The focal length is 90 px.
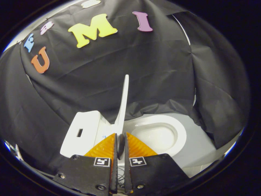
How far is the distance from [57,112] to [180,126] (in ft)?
4.747

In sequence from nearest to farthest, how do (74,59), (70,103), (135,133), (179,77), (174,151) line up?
(174,151) → (135,133) → (74,59) → (179,77) → (70,103)

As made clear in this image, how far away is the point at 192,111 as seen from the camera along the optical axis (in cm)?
93.7

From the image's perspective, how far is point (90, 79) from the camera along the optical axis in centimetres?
84.5

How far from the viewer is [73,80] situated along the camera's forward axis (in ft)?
2.644

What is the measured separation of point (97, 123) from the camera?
44.8 cm

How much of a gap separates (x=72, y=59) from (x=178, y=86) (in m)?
1.207

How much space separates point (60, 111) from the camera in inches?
38.14

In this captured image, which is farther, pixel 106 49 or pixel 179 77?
pixel 179 77

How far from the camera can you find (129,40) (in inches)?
24.58

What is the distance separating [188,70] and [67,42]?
4.174 feet

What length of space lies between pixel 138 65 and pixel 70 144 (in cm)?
91.4

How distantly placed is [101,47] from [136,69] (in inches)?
16.81

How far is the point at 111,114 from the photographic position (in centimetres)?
121.2

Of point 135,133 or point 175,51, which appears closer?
point 135,133

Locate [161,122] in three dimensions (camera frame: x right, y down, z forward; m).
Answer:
(0.202, 0.175, 0.520)

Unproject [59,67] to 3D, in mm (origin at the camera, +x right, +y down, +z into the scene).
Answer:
(-757, -386, 655)

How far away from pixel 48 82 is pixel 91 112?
2.838 ft

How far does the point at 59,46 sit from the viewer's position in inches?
19.12

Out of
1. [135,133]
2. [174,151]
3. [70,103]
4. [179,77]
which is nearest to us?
[174,151]

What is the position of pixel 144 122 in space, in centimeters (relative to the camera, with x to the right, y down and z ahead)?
(9.6, 18.7, 55.9)

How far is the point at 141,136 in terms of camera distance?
0.544 meters

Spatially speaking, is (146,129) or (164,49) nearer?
(146,129)
